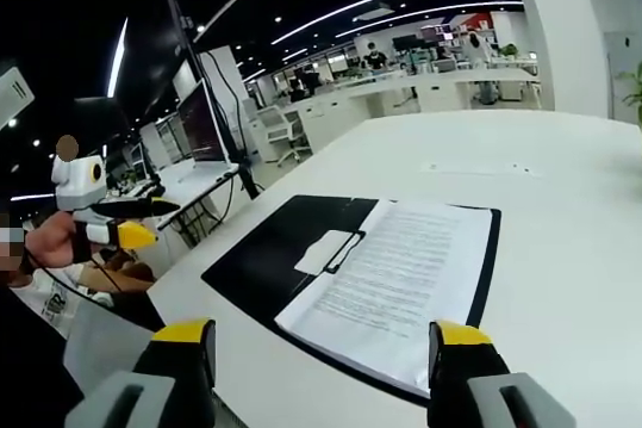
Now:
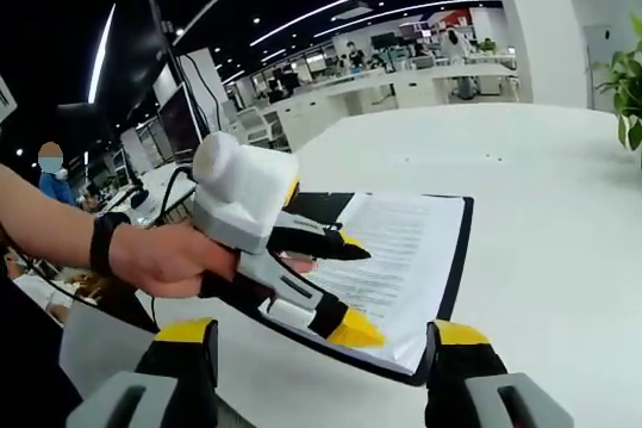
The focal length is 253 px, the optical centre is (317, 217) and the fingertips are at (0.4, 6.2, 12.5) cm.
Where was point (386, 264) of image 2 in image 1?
[411, 279]
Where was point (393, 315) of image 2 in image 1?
[417, 335]
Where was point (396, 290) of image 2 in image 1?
[420, 307]
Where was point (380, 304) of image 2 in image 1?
[404, 323]
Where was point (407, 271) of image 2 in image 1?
[433, 287]
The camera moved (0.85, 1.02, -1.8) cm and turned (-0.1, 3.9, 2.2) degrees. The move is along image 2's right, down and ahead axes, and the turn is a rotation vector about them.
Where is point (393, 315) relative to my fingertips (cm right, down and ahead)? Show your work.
Match in image 1: (417, 335)
Lens distortion: too large to triangulate
Estimated depth ≈ 24.7 cm
Right of the camera ≈ 8.2 cm
Down from the camera ≈ 10.5 cm
Offset = (right, down, depth) - fingertips = (8.2, 10.5, 24.7) - (0.4, 6.2, 12.5) = (7.8, 4.3, 12.2) cm
Would closing now pinch that exact spot? no
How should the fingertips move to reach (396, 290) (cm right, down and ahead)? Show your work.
Match in image 1: (420, 307)
Lens distortion: too large to triangulate
Estimated depth ≈ 27.6 cm
Right of the camera ≈ 9.2 cm
Down from the camera ≈ 8.5 cm
Offset = (right, down, depth) - fingertips = (9.2, 8.5, 27.6) - (0.4, 6.2, 12.5) = (8.8, 2.3, 15.1) cm
Would closing now pinch that exact spot? no
